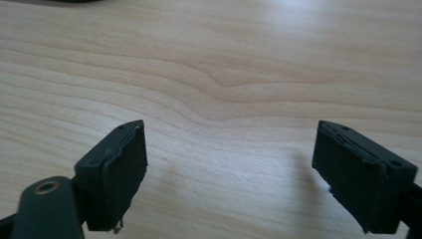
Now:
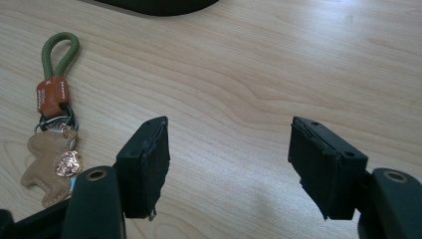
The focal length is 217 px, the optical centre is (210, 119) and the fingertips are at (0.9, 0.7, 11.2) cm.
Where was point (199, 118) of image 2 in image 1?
[147, 124]
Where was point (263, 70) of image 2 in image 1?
[224, 49]
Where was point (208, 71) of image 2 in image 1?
[154, 61]
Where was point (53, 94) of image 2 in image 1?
out of view
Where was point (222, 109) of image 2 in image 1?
[176, 108]
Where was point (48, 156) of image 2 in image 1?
out of view
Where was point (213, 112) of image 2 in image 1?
[165, 114]
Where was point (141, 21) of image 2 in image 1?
[65, 11]
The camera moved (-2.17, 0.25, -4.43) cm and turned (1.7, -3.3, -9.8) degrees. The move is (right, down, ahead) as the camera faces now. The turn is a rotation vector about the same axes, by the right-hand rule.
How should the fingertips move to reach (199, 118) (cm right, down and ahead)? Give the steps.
Match in image 1: (147, 124)
Lens distortion: small
Without the rotation = (147, 124) rotated by (-1.7, 3.3, 9.8) degrees = (160, 121)
Parallax in x = 160 - 199 = -39 px
Pixels from centre = 160 - 210 = -50 px
Depth = (focal length × move right - pixels from centre × move ahead) / parallax = (217 × (-2.17) - (-50) × (-4.43)) / (-39) = (-470.89 - 221.5) / (-39) = -692.39 / (-39) = 17.8 cm
Right of the camera = (x - centre x) × depth / focal length = (199 - 210) × 17.8 / 217 = -0.9 cm
Down from the camera = (y - centre y) × depth / focal length = (118 - 119) × 17.8 / 217 = -0.1 cm
From the fingertips = (right, down, depth) - fingertips = (-0.9, -0.1, 17.8) - (0.9, 0.7, 11.2) = (-1.8, -0.8, 6.6) cm
Is that point where the fingertips would close? no
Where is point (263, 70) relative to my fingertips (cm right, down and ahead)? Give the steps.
Match in image 1: (224, 49)
Lens distortion: small
Without the rotation = (224, 49) rotated by (-1.7, 3.3, 9.8) degrees = (248, 60)
Parallax in x = 248 - 263 = -15 px
Pixels from centre = 248 - 210 = 38 px
Depth = (focal length × move right - pixels from centre × move ahead) / parallax = (217 × (-2.17) - 38 × (-4.43)) / (-15) = (-470.89 - (-168.34)) / (-15) = -302.55 / (-15) = 20.2 cm
Right of the camera = (x - centre x) × depth / focal length = (263 - 210) × 20.2 / 217 = 4.9 cm
Down from the camera = (y - centre y) × depth / focal length = (70 - 119) × 20.2 / 217 = -4.6 cm
From the fingertips = (right, down, depth) - fingertips = (4.9, -4.6, 20.2) - (0.9, 0.7, 11.2) = (4.0, -5.3, 9.0) cm
Is that point where the fingertips would close? no
